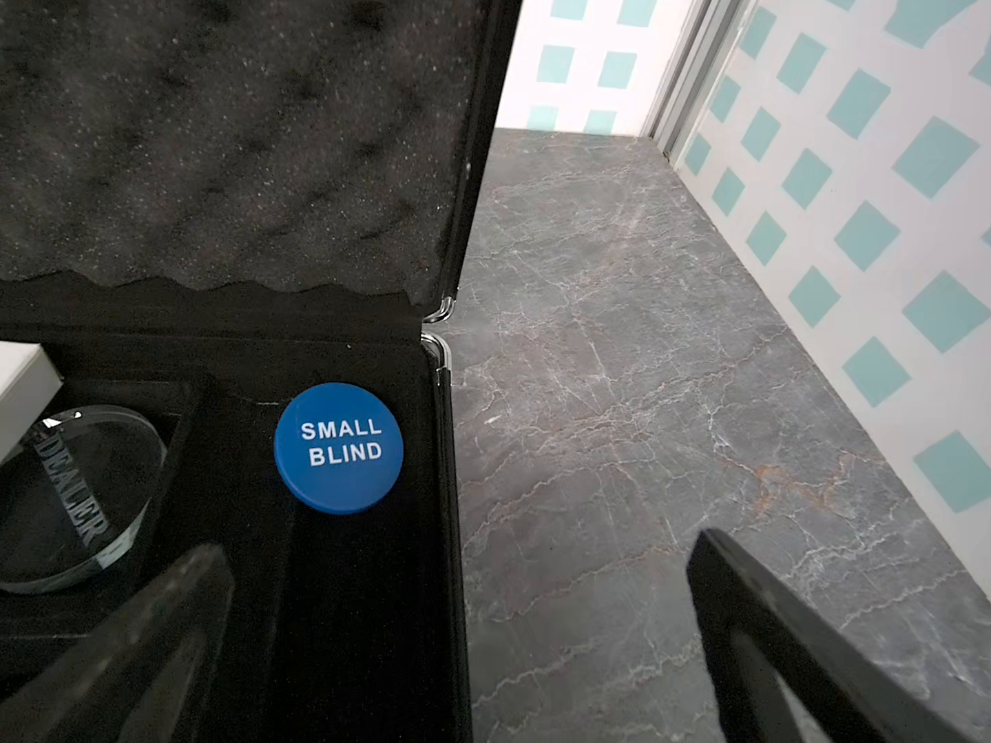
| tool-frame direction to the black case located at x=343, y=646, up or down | down |
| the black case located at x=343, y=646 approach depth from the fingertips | 2 cm |
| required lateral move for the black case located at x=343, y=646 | left |
